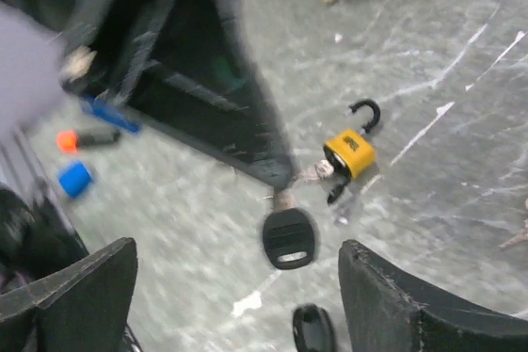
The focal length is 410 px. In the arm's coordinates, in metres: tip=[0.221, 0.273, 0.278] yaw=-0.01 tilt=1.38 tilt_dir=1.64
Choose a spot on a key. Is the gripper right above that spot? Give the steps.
Key: pixel (287, 229)
Where the gripper would land: (355, 349)
Gap right in the picture ≈ 0.007 m (measured parallel to the ground, though from here the point appears left of the landing spot)
Gap up in the picture ≈ 0.023 m
Picture right, in the arm's axes = (cos(yaw), sin(yaw)) = (cos(-0.01), sin(-0.01)) = (1.000, -0.010)
Picture up, in the arm's axes = (-sin(yaw), cos(yaw)) = (0.010, 1.000)
Move = gap right · picture right + gap up · picture up = 0.007 · (1.000, -0.010) + 0.023 · (0.010, 1.000) = (0.007, 0.023) m
Goal = tip + move = (0.221, 0.273) + (0.007, 0.023) = (0.228, 0.296) m
Length of the move = √(0.007² + 0.023²) = 0.024 m
Lined up (within 0.02 m)? 0.024 ≥ 0.02, so no
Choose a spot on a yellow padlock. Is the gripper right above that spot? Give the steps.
Yellow padlock: pixel (348, 151)
Where the gripper would land: (355, 349)
Gap right in the picture ≈ 0.019 m
Gap up in the picture ≈ 0.191 m
Picture right, in the arm's axes = (cos(yaw), sin(yaw)) = (cos(-0.01), sin(-0.01)) = (1.000, -0.010)
Picture up, in the arm's axes = (-sin(yaw), cos(yaw)) = (0.010, 1.000)
Move = gap right · picture right + gap up · picture up = 0.019 · (1.000, -0.010) + 0.191 · (0.010, 1.000) = (0.021, 0.191) m
Goal = tip + move = (0.221, 0.273) + (0.021, 0.191) = (0.242, 0.464) m
Length of the move = √(0.021² + 0.191²) = 0.192 m
Lined up (within 0.02 m)? 0.192 ≥ 0.02, so no
